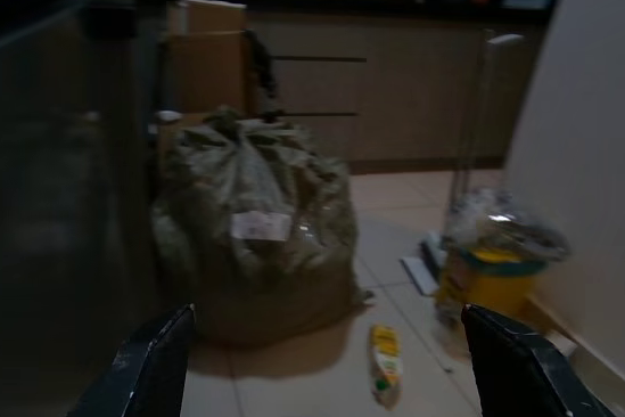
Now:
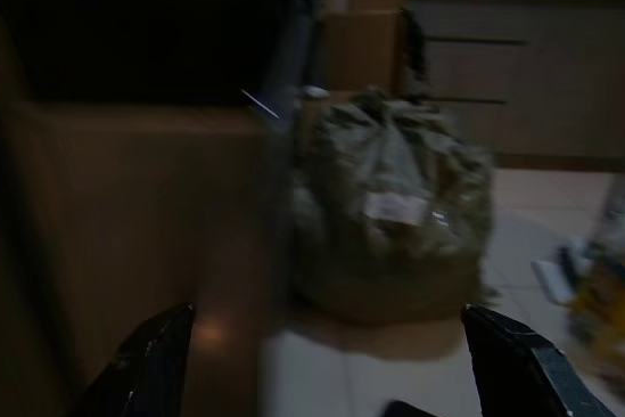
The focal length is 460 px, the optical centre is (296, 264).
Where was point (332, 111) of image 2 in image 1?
[185, 133]
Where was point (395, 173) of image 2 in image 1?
[256, 191]
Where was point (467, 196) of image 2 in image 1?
[328, 206]
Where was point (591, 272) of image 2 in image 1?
[447, 263]
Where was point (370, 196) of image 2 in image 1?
[234, 217]
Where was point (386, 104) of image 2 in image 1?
[239, 123]
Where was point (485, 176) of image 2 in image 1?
[342, 184]
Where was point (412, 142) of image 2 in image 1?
[269, 159]
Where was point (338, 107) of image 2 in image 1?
[191, 130]
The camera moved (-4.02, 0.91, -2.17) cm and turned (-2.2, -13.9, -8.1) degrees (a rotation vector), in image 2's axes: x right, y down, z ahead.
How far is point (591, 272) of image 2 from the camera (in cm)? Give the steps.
Match in image 1: (447, 263)
Lens distortion: small
Without the rotation = (447, 263) rotated by (2.2, 13.9, 8.1) degrees = (584, 277)
Shift in x = 584 - 591 = -7 px, too small to triangulate
Depth: about 123.0 cm
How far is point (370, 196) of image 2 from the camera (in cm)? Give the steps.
Match in image 1: (234, 217)
Lens distortion: small
Without the rotation = (234, 217) rotated by (2.2, 13.9, 8.1) degrees = (354, 199)
Shift in x = 354 - 370 = -16 px
Pixels from centre = 354 - 296 = 58 px
Depth = (focal length * move right - pixels from centre * move ahead) / shift = (460 * (-4.02) - 58 * (-2.17)) / (-16) = (-1849.2 - (-125.86)) / (-16) = -1723.34 / (-16) = 107.7 cm
